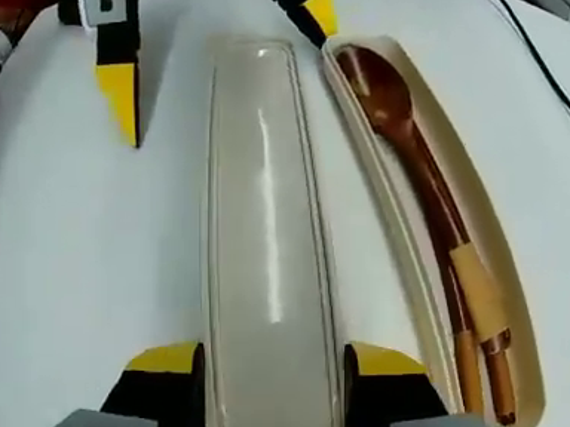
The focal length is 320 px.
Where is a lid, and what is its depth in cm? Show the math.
Position in the image: (273, 292)
Edges: (207, 254), (325, 249)
Span in the image = sqrt((325 - 207)^2 + (254 - 249)^2) = 118 px
True span: about 5.2 cm
Depth = focal length * true span / span in the image = 320 * 5.2 / 118 = 14.1 cm
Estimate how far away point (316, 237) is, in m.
0.137
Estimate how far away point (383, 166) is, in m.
0.139
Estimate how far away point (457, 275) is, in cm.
12.0
